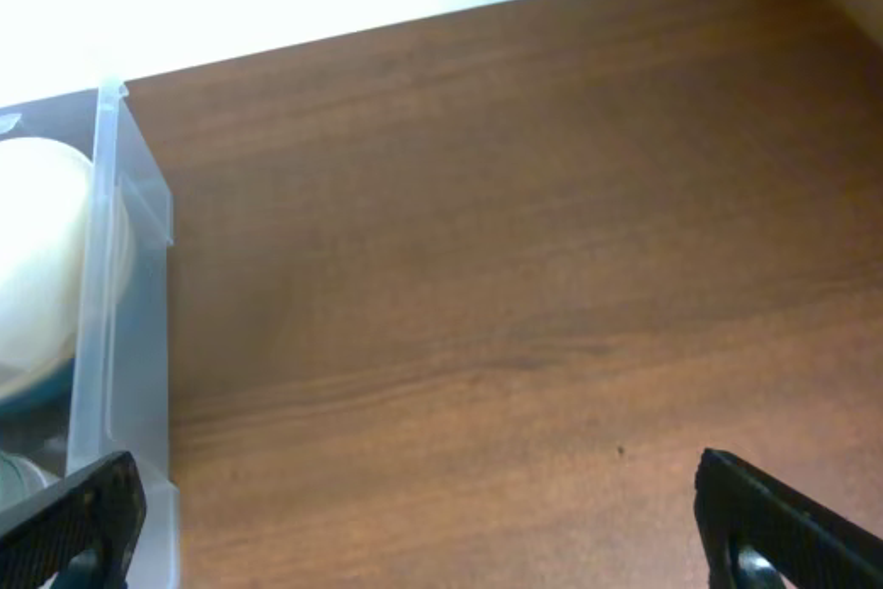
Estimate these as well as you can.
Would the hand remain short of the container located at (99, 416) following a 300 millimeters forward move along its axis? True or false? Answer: False.
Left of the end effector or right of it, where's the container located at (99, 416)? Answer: I'd say left.
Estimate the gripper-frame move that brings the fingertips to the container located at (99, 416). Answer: Move the gripper 155 millimeters left, 104 millimeters down and 149 millimeters forward.
